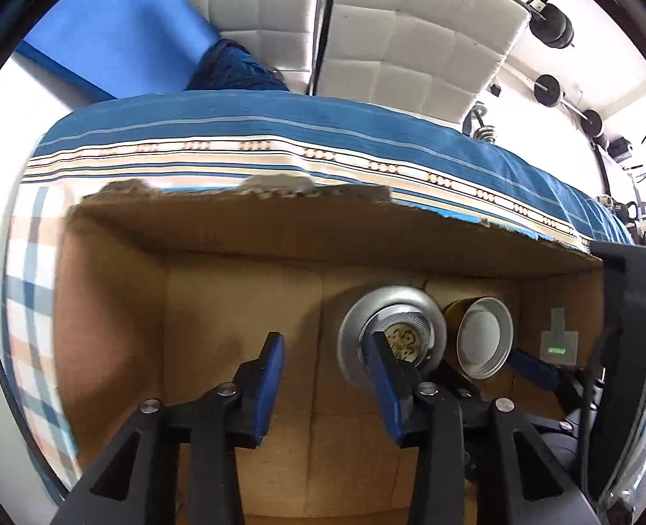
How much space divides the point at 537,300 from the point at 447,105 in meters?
0.559

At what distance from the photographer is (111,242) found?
0.359 ft

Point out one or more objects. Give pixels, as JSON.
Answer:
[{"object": "cardboard box", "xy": [237, 253]}, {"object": "blue mat", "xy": [120, 41]}]

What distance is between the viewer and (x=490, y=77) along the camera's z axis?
15.73 inches

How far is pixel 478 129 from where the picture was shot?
3.351ft

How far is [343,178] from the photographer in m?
0.196

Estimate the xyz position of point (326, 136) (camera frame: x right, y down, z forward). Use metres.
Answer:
(0.003, -0.103, 0.200)

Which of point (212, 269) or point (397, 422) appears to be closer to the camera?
point (397, 422)

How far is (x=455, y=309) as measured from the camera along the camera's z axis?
0.179 metres

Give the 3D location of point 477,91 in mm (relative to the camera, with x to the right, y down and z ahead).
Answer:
(365, -409, 452)

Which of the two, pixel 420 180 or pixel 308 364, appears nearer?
pixel 308 364

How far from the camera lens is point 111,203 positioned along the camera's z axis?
0.082 metres

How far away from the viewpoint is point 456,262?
161mm

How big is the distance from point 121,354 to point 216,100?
0.728 ft

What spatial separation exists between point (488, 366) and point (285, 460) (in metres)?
0.180

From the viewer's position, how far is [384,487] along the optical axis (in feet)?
0.565

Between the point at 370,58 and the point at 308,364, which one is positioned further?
the point at 370,58

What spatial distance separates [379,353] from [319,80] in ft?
2.003
